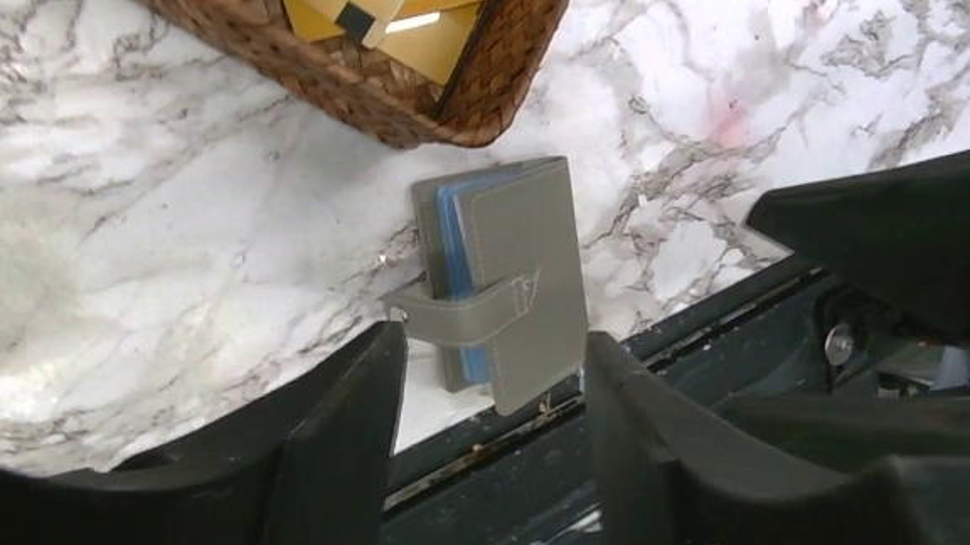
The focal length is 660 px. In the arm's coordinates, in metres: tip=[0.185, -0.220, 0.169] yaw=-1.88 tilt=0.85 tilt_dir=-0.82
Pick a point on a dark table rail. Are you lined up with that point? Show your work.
Dark table rail: pixel (682, 355)
Going straight down, the gripper lands at: (324, 256)
Error right in the picture ≈ 0.213 m
Error up in the picture ≈ -0.078 m
Picture right, in the arm's axes = (cos(yaw), sin(yaw)) = (cos(-1.88), sin(-1.88)) = (-0.304, -0.953)
Picture up, in the arm's axes = (-sin(yaw), cos(yaw)) = (0.953, -0.304)
Move = error right × picture right + error up × picture up = 0.213 × (-0.304, -0.953) + (-0.078) × (0.953, -0.304) = (-0.139, -0.179) m
Target = tip + move = (0.185, -0.220) + (-0.139, -0.179) = (0.046, -0.399) m
Distance to move = √((-0.139)² + (-0.179)²) = 0.227 m
Lined up (within 0.02 m)? 0.227 ≥ 0.02, so no
